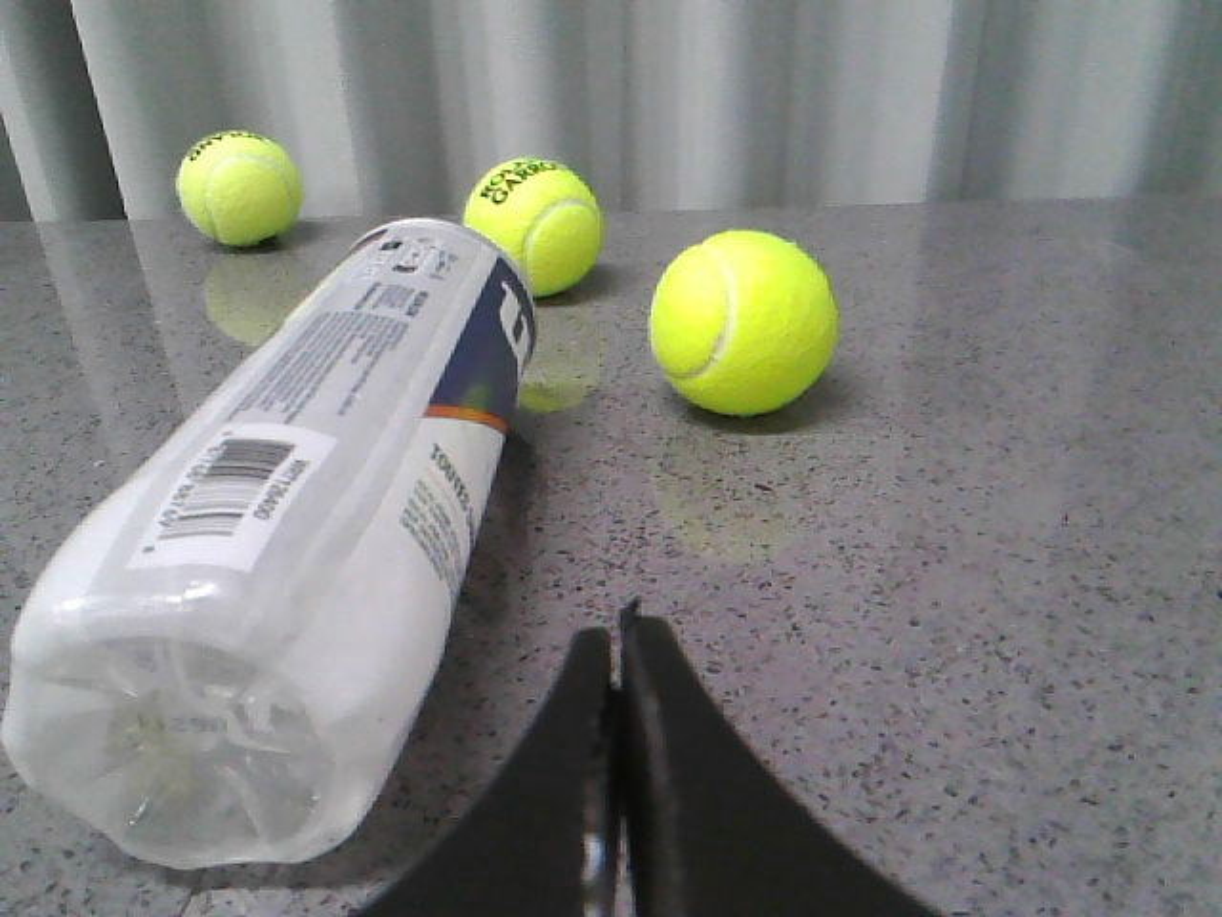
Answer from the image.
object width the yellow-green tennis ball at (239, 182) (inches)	2.7
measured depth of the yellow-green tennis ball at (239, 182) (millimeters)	544
